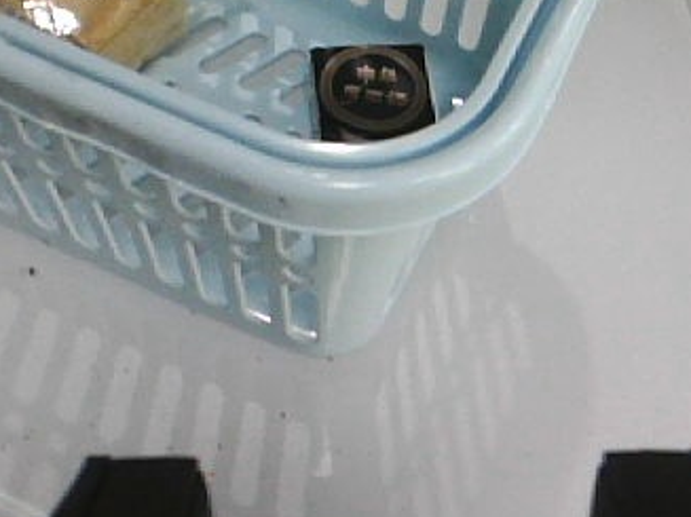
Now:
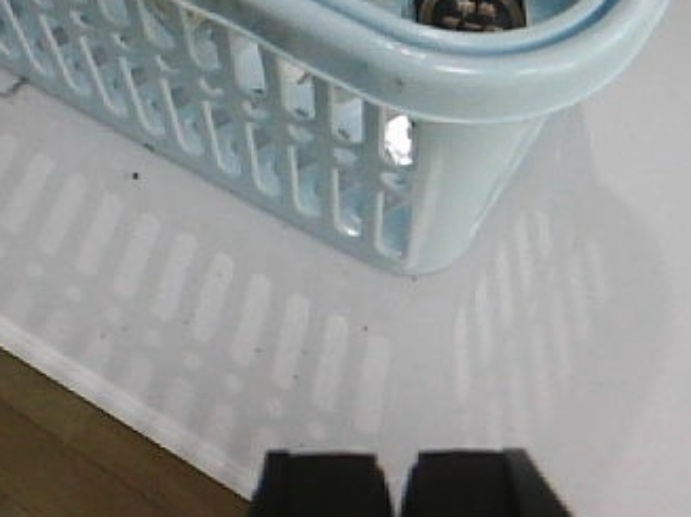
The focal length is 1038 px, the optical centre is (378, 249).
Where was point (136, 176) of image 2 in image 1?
[32, 271]
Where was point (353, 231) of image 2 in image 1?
[264, 315]
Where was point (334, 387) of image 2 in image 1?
[254, 482]
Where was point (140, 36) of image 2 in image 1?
[18, 141]
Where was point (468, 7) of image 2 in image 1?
[368, 74]
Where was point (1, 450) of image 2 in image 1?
out of view
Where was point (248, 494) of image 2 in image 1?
out of view
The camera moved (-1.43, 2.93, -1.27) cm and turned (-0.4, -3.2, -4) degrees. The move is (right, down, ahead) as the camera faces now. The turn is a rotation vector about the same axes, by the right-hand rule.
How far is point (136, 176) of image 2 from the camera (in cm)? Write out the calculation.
In image 1: (32, 271)
Lens distortion: small
Corrected for the turn = (32, 271) rotated by (0.4, 3.2, 4) degrees = (95, 242)
Parallax in y = 242 - 176 = 66 px
Pixels from centre = 242 - 249 = -7 px
Depth = (focal length * move down - pixels from centre * move ahead) / parallax = (1038 * 2.93 - (-7) * (-1.27)) / 66 = (3041.34 - 8.89) / 66 = 3032.45 / 66 = 45.9 cm
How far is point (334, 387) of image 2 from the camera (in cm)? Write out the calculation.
In image 1: (254, 482)
Lens distortion: small
Corrected for the turn = (254, 482) rotated by (0.4, 3.2, 4) degrees = (297, 466)
Parallax in y = 466 - 387 = 79 px
Pixels from centre = 466 - 249 = 217 px
Depth = (focal length * move down - pixels from centre * move ahead) / parallax = (1038 * 2.93 - 217 * (-1.27)) / 79 = (3041.34 - (-275.59)) / 79 = 3316.93 / 79 = 42.0 cm
